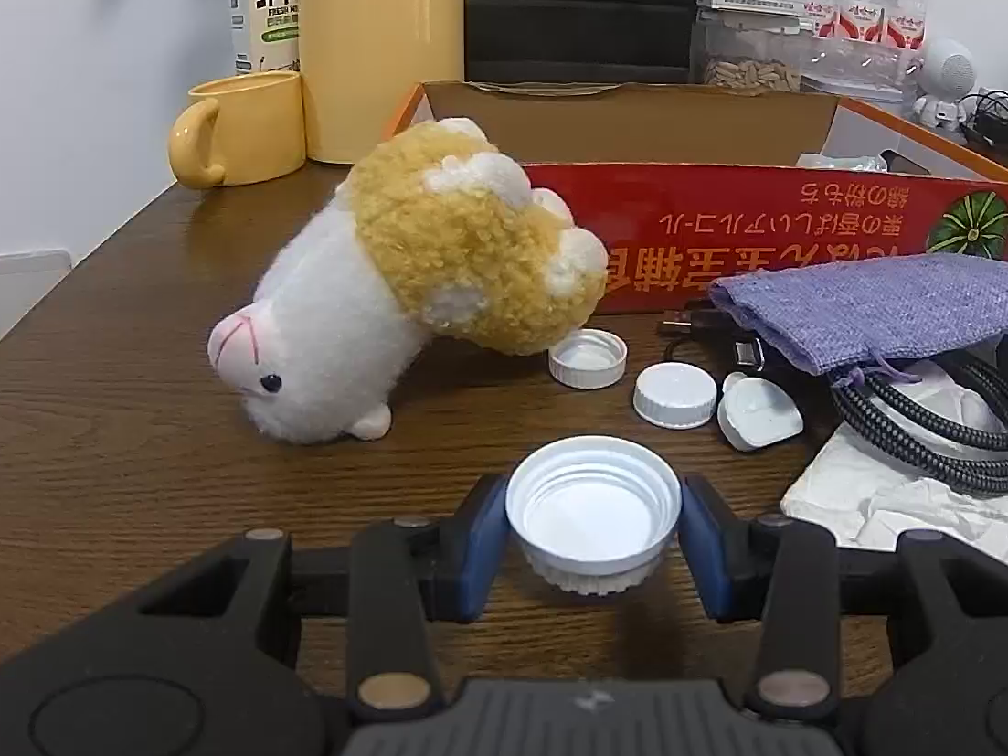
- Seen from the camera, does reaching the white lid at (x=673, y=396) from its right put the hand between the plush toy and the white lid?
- no
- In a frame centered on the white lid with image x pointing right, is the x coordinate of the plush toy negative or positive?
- negative
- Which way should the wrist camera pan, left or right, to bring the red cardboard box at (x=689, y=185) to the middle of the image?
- right
